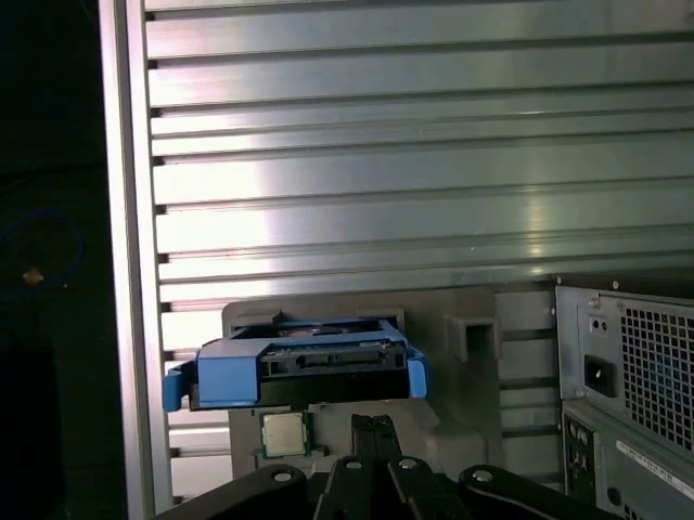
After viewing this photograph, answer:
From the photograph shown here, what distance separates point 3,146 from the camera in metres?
1.15

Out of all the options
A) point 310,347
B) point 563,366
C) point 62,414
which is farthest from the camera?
point 62,414

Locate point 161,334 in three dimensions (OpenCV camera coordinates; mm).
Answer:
(-152, 57, 348)

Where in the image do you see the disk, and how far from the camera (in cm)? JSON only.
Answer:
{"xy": [298, 372], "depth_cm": 19.3}

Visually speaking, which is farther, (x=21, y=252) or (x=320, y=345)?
(x=21, y=252)

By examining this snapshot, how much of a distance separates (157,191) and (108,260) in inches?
36.44

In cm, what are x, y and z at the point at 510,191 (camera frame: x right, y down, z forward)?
(13.3, -6.0, 34.9)

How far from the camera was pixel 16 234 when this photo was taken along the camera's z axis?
113.6cm

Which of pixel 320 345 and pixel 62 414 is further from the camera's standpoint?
pixel 62 414

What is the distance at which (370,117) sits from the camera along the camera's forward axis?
13.68 inches

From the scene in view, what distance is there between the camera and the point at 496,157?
34.8 centimetres

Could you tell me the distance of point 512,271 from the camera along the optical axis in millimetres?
349

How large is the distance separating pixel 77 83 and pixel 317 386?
131.5cm

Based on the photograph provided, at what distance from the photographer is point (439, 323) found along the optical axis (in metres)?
0.34

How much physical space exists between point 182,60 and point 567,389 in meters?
0.41

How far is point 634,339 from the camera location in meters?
0.27

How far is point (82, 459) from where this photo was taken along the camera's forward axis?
1.14 metres

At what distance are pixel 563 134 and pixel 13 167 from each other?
1.35 metres
